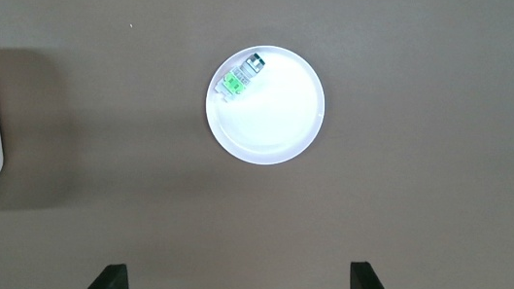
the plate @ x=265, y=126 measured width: 18.5cm.
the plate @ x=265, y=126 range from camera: 60.5cm.
